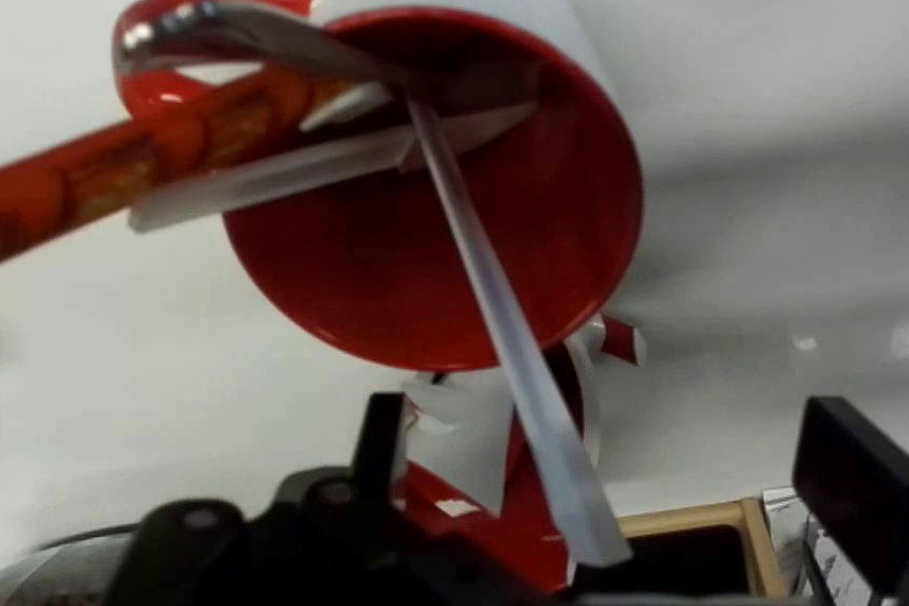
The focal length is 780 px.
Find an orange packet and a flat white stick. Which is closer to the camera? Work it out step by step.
Orange packet: at (11, 208), depth ≈ 10.7 cm
Flat white stick: at (267, 182), depth ≈ 15.3 cm
Depths: 10.7 < 15.3
Answer: orange packet
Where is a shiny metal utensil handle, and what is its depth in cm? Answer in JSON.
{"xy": [246, 32], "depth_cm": 11.2}
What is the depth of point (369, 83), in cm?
16.3
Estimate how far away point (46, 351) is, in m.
0.35
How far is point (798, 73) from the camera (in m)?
0.25
